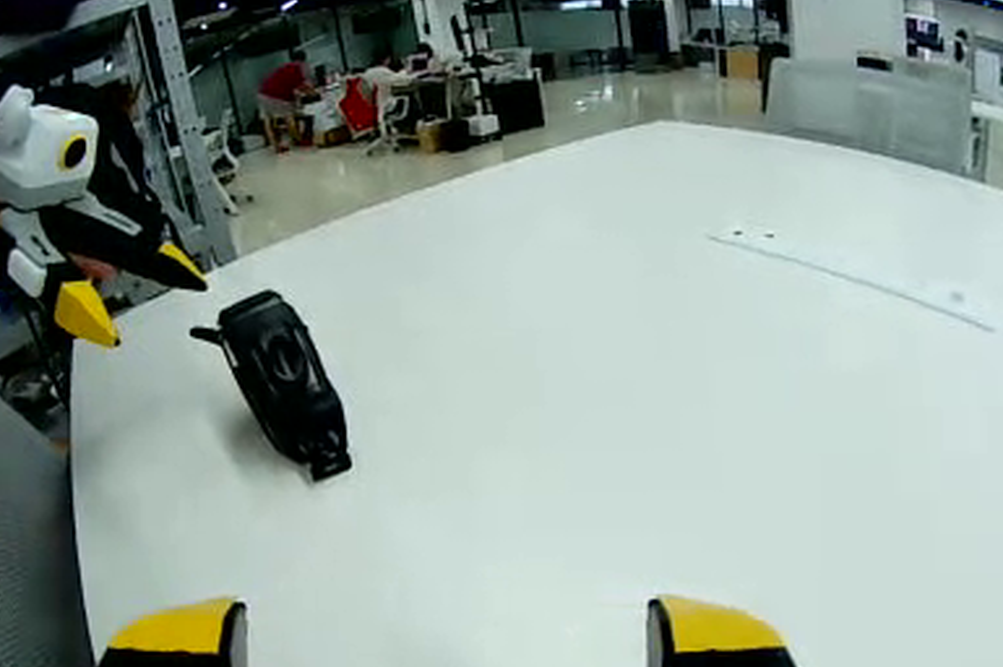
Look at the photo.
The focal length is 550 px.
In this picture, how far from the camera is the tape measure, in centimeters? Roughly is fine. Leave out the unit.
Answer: 29
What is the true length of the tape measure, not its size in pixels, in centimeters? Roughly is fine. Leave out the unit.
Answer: 11
